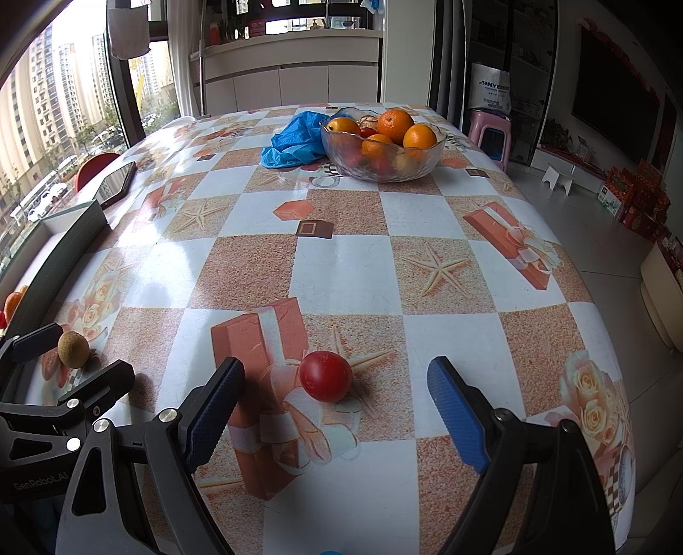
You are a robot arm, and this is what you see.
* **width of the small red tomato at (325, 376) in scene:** 2.3 centimeters
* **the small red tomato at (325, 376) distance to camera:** 10.0 centimeters
